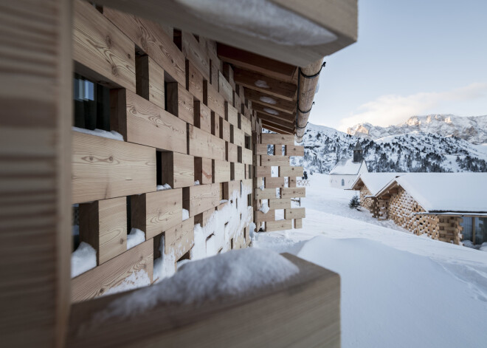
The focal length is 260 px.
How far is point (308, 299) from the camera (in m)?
0.480
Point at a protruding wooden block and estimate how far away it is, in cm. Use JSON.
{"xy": [105, 227], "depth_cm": 81.0}
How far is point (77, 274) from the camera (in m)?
0.725
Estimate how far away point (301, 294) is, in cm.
47.5
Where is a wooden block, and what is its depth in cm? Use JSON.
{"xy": [150, 42], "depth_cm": 98.6}
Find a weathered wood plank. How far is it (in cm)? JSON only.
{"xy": [110, 168], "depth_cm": 82.1}
